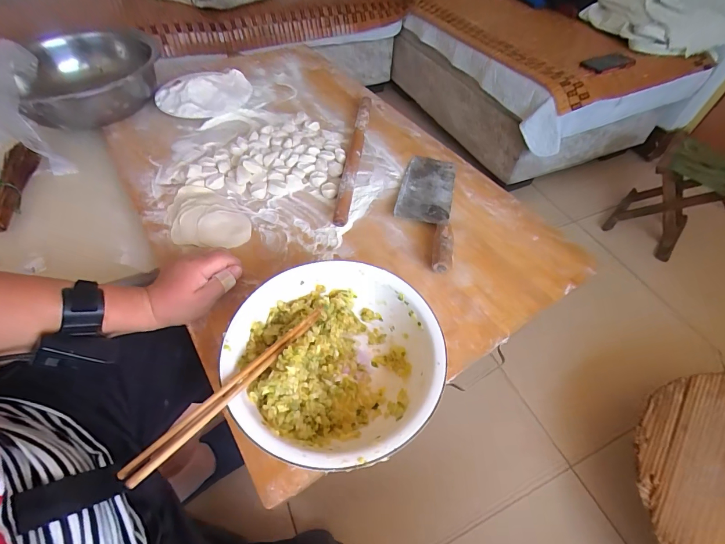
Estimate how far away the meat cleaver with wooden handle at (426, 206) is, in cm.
60.1
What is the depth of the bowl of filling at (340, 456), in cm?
39.9
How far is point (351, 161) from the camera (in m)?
0.675
